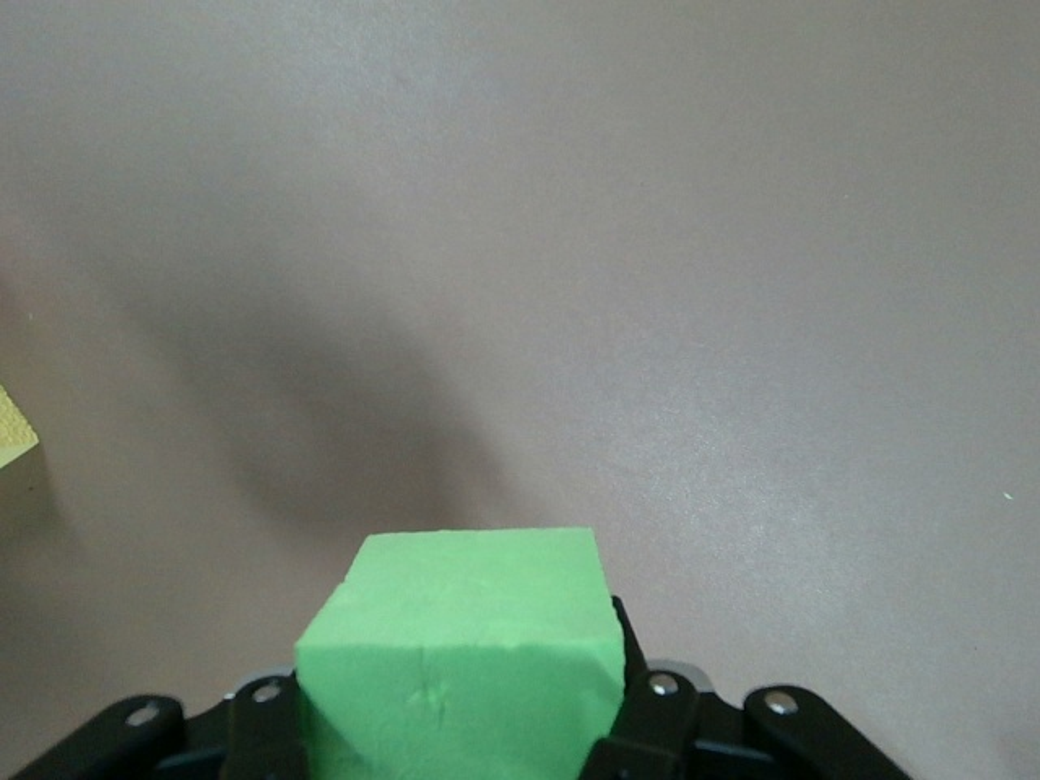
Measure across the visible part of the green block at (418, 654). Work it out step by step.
Physical size ≈ 5.7 cm
Endpoints: (296, 654), (623, 654)
Size in the image = 623 - 296 = 327 px
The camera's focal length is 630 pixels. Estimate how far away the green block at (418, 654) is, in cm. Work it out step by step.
Depth = focal length · physical size / size in the image = 630 · 5.7 / 327 = 11.0 cm
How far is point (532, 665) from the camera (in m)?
0.11
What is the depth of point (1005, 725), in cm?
27.3
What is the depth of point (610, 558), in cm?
27.0
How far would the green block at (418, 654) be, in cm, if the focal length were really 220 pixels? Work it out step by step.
Depth = focal length · physical size / size in the image = 220 · 5.7 / 327 = 3.8 cm
